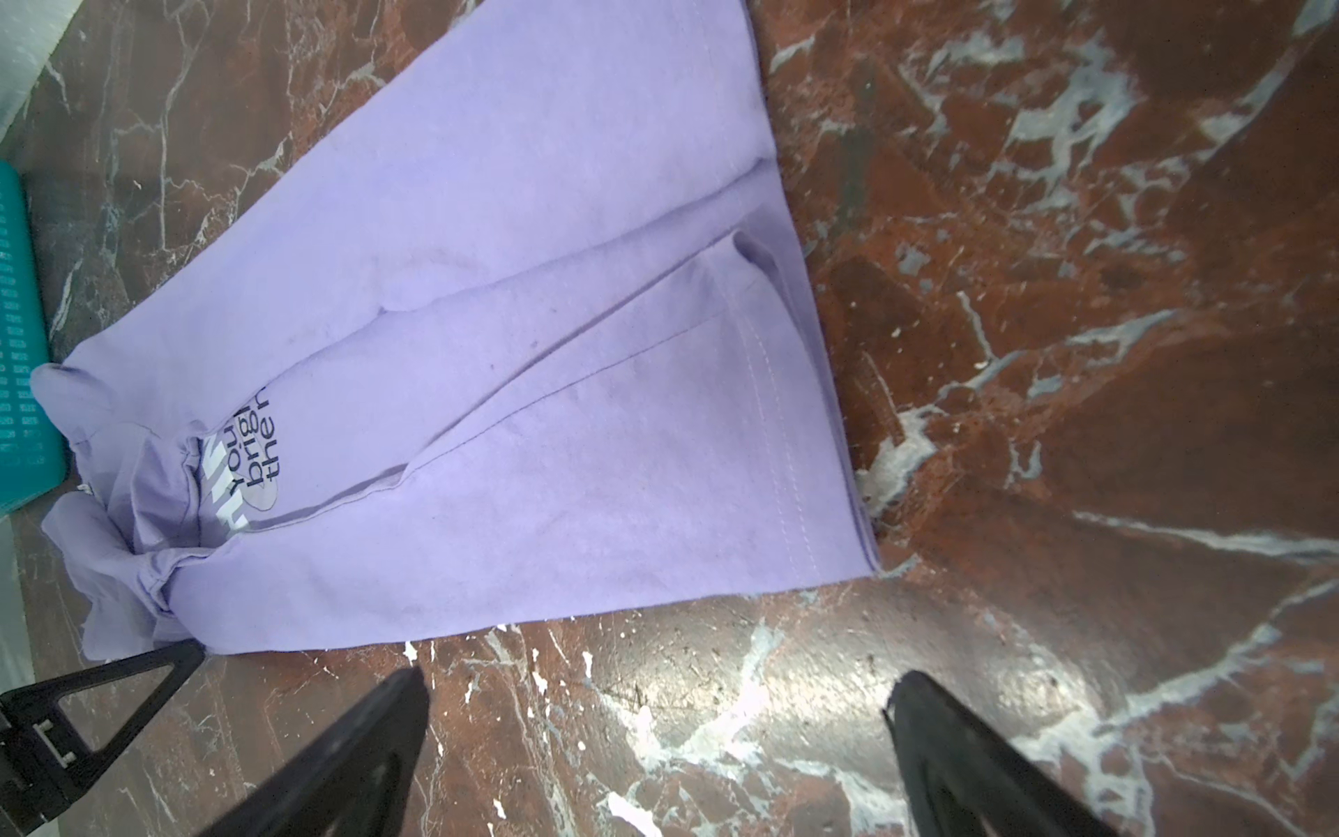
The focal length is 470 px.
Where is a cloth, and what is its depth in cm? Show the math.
Location: (471, 399)
Opposite edges: (397, 77), (471, 629)
Size in pixels = sqrt((471 - 397)^2 + (629 - 77)^2) = 557 px
Physical size ≈ 23.8 cm
Distance from the camera = focal length * physical size / size in pixels = 470 * 23.8 / 557 = 20.1 cm
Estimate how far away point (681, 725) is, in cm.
17.8
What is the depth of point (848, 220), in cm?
14.6
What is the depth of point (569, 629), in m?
0.196
